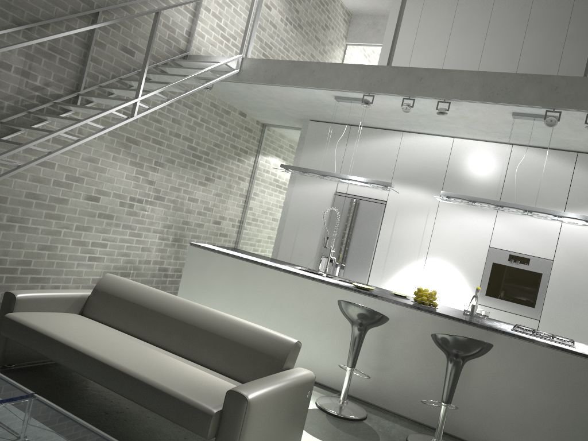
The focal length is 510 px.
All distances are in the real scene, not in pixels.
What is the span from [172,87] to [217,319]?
3034mm

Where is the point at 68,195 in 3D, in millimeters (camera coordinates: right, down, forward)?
(-2469, -273, 5565)

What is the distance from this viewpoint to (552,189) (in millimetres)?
5877

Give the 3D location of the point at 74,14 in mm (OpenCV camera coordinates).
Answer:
(-2221, -2088, 5149)

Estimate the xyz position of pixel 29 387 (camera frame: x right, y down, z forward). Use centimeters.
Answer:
(-173, 109, 333)

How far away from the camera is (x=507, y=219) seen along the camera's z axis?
6060 mm

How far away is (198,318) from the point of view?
3565 mm

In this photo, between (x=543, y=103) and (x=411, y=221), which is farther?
(x=411, y=221)

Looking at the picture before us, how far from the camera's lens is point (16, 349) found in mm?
3566

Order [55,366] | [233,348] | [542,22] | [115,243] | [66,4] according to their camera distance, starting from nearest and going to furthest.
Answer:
[233,348] → [55,366] → [66,4] → [115,243] → [542,22]

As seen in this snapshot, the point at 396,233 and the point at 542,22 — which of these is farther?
the point at 542,22

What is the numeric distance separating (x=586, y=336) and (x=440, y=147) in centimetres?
275

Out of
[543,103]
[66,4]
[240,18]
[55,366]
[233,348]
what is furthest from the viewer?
[240,18]

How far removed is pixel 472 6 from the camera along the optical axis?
8.69m

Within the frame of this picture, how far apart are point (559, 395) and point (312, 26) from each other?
7470 mm

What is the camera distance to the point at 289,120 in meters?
7.89

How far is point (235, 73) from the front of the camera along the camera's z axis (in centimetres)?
619

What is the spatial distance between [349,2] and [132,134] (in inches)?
234

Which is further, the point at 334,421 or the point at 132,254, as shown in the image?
the point at 132,254

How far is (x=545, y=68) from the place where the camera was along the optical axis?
8.05 m

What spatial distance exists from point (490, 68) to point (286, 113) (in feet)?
11.9

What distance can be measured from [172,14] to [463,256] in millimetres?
4689

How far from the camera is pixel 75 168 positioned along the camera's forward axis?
5579 mm
